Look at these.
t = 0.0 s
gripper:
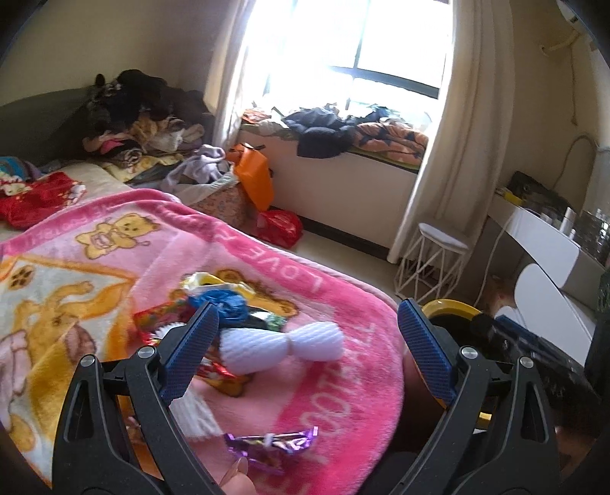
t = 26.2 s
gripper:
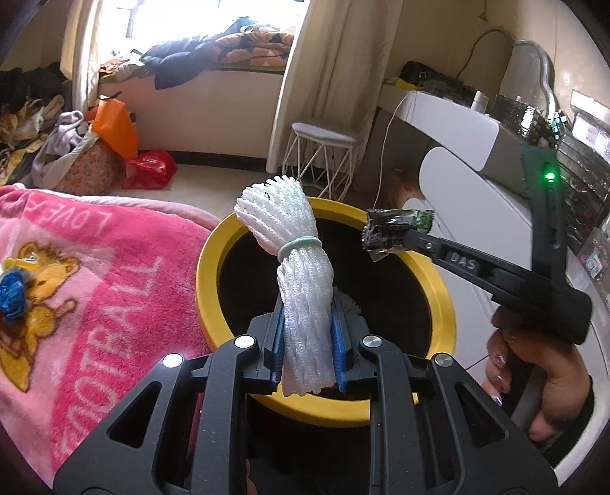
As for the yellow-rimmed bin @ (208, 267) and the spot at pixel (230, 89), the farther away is the spot at pixel (230, 89).
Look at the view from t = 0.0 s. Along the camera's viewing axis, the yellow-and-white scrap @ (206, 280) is 335 mm out.
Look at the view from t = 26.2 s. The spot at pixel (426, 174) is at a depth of 657 mm.
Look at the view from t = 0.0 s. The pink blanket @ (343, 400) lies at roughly 226 mm from the camera.
